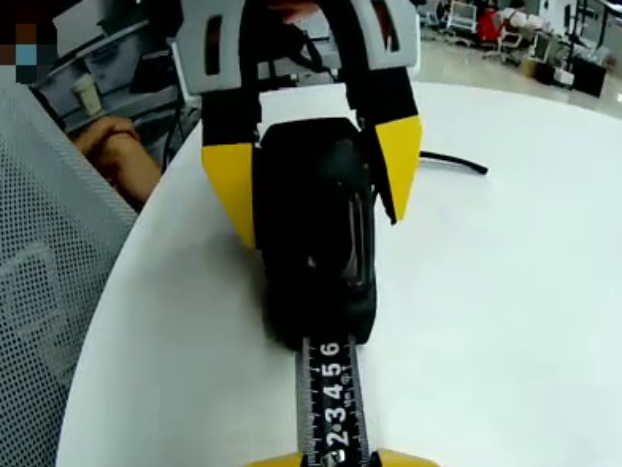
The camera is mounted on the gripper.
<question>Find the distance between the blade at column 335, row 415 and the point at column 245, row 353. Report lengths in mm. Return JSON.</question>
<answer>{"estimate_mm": 60}</answer>
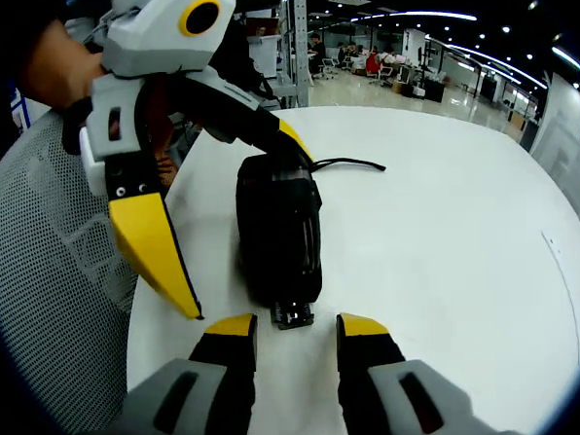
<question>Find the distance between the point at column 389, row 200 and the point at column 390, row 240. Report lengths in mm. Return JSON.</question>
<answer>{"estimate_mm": 55}</answer>
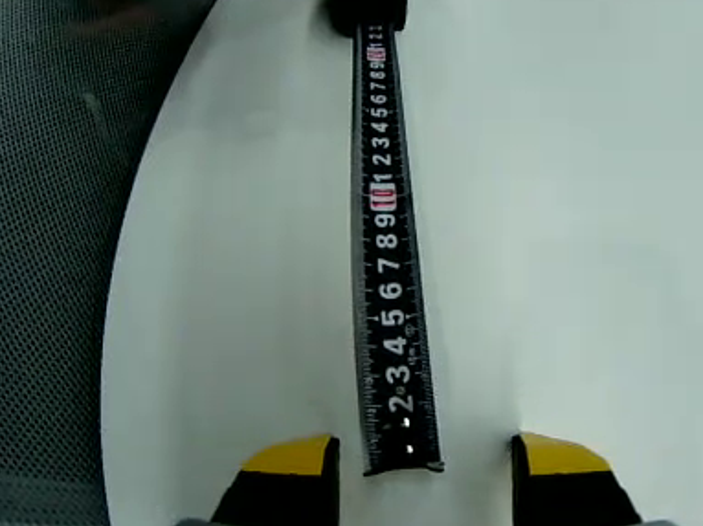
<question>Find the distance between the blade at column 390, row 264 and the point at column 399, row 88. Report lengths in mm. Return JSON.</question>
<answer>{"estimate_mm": 99}</answer>
